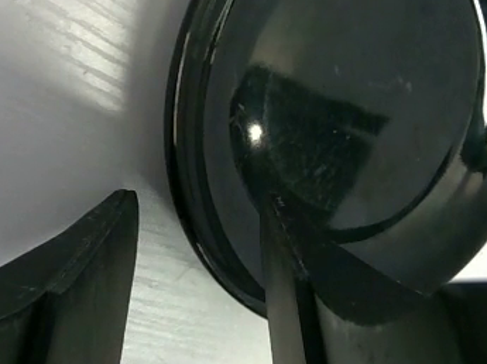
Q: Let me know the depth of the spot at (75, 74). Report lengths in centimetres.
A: That's 13.7 cm.
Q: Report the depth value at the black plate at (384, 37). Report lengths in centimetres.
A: Somewhere near 17.2 cm.
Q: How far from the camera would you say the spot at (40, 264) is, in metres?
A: Approximately 0.093 m.
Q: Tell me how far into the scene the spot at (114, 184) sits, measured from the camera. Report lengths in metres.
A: Somewhere near 0.152 m.
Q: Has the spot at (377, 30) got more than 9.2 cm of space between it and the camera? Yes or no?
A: yes
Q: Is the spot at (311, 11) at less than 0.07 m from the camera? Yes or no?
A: no
